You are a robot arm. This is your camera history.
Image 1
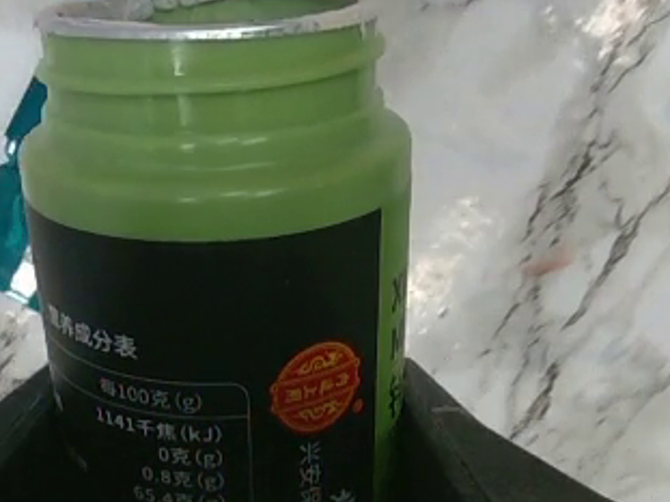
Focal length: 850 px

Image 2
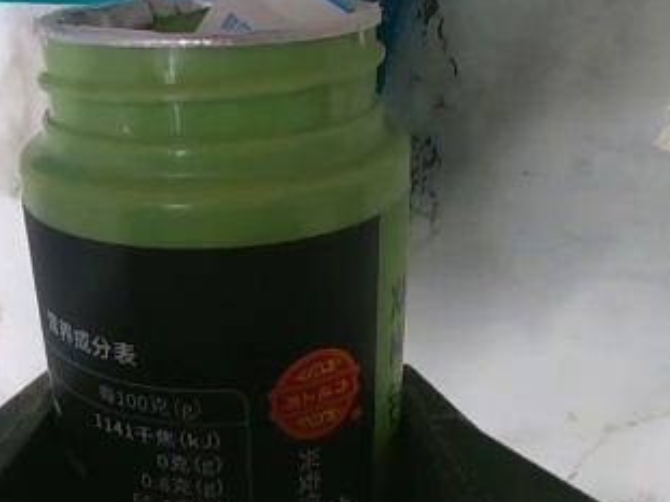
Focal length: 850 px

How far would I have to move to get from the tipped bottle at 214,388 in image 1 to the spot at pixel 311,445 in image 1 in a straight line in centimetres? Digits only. 1.5
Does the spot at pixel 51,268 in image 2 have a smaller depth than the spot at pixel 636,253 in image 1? Yes
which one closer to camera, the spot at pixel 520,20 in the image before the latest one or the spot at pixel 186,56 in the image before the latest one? spot at pixel 186,56 in the image before the latest one
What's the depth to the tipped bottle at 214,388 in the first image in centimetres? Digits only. 9.6
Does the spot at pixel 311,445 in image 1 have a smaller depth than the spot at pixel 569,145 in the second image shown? Yes
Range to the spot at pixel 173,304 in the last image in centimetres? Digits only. 9.2
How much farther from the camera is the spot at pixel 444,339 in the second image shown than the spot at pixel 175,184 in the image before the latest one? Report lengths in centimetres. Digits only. 10.3
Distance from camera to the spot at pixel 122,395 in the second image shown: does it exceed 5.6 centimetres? Yes
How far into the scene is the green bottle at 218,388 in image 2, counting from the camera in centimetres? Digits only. 9.6
